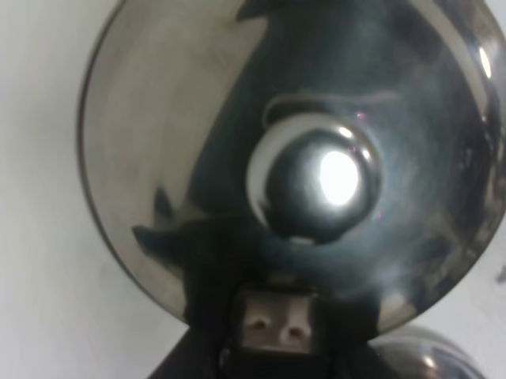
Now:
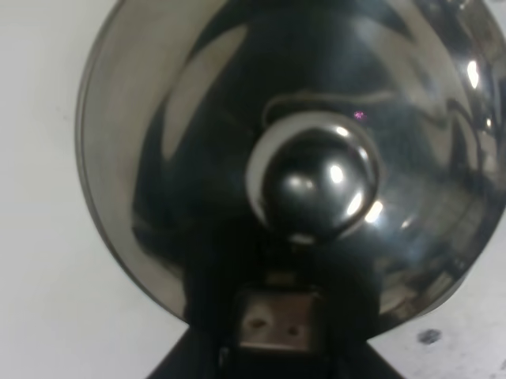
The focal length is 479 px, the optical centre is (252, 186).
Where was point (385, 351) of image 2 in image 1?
out of view
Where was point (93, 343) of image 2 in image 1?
out of view
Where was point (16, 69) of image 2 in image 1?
out of view
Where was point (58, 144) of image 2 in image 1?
out of view
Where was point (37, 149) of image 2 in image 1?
out of view
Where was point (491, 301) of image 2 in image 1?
out of view
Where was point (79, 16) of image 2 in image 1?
out of view
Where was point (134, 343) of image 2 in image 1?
out of view
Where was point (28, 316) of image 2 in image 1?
out of view
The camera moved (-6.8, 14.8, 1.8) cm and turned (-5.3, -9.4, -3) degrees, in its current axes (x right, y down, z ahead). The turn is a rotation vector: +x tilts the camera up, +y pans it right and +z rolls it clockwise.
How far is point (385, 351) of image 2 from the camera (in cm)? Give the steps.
In image 1: out of view, so can't triangulate
Depth by eye ≈ 24.1 cm
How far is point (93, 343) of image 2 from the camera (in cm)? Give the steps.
In image 1: out of view, so can't triangulate
Depth by eye ≈ 29.0 cm
